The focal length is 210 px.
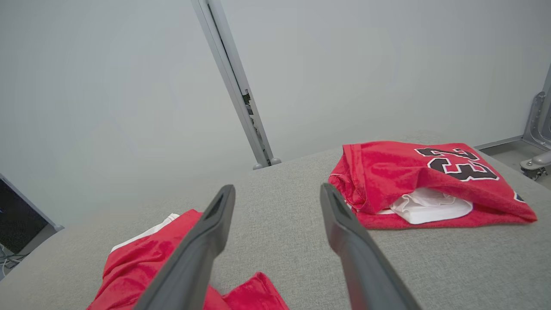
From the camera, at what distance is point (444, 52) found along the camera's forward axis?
619 mm

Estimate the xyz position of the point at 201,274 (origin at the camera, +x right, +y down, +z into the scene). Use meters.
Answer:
(-0.024, 0.032, 0.067)

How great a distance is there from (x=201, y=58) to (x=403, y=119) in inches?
27.21

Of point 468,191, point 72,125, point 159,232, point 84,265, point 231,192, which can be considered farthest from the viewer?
point 72,125

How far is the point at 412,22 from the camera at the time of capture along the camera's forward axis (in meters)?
0.582

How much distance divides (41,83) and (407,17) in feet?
3.708

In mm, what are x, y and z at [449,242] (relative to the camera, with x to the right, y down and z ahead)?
(189, 76, 224)

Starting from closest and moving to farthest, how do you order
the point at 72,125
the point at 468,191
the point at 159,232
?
1. the point at 468,191
2. the point at 159,232
3. the point at 72,125

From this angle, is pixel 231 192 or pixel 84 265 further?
pixel 84 265

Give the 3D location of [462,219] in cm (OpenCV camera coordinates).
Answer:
(21.3, 5.4, 23.5)

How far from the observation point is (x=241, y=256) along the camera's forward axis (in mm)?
285

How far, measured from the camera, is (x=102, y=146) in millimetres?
751

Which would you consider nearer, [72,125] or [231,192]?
[231,192]

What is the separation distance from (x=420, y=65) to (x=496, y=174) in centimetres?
53.6

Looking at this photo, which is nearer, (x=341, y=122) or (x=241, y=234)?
(x=241, y=234)

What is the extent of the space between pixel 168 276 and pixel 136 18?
770mm

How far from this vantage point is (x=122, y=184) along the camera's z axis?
834mm

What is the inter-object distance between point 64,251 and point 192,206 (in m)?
0.316

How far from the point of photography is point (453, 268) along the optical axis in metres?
0.201

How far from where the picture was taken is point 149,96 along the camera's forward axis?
0.673 metres

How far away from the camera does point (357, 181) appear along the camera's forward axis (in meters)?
0.287

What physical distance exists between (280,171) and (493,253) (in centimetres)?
34.6

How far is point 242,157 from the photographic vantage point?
792 mm
